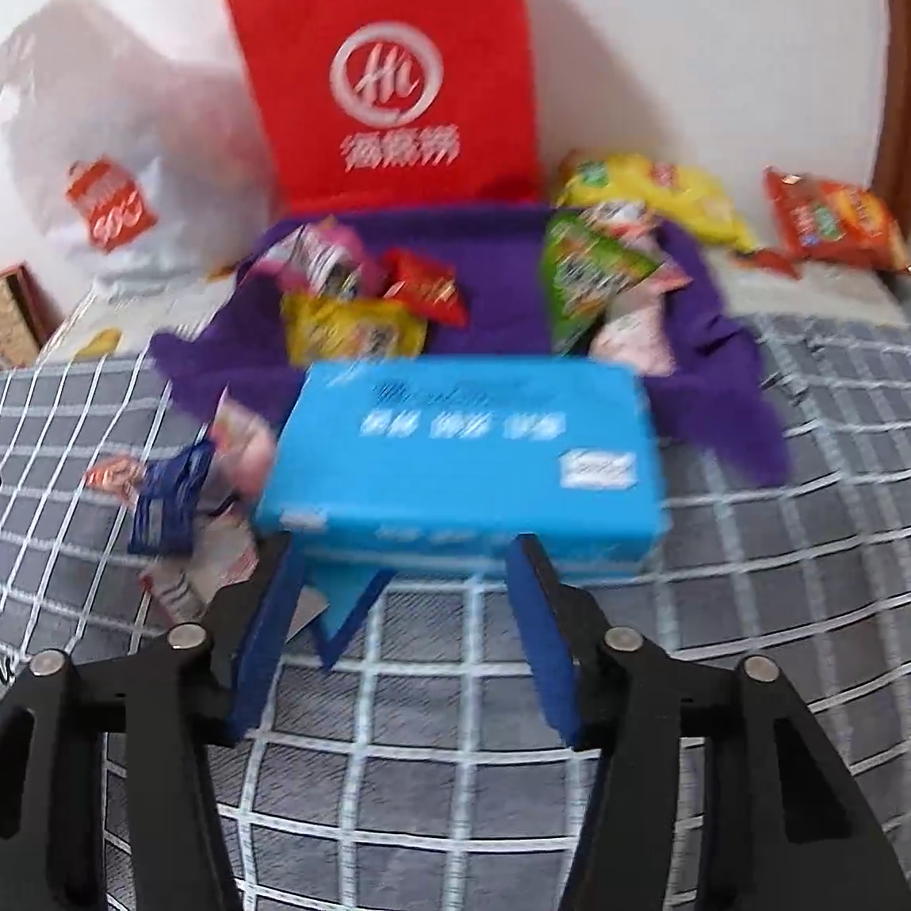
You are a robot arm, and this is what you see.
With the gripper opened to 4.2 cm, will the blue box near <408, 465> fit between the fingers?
nope
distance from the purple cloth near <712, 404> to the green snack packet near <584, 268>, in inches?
The vector from the purple cloth near <712, 404> to the green snack packet near <584, 268> has a length of 4.0 in.
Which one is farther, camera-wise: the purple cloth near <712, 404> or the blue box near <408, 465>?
Depth comparison of the purple cloth near <712, 404> and the blue box near <408, 465>: the farther is the purple cloth.
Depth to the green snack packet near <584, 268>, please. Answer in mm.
The estimated depth of the green snack packet near <584, 268> from the camera is 248 mm.
